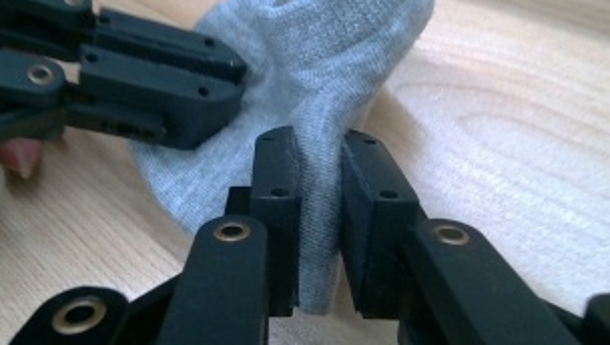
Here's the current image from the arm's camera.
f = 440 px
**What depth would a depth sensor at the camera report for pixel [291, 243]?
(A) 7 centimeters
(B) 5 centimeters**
(A) 7 centimeters

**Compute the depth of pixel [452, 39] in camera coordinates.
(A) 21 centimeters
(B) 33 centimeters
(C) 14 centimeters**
(C) 14 centimeters

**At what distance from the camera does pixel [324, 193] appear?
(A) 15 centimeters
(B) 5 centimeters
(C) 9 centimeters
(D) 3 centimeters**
(C) 9 centimeters

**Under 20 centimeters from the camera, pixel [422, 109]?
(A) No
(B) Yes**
(B) Yes

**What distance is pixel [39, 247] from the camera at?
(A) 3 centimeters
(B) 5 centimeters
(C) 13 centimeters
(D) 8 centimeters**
(C) 13 centimeters

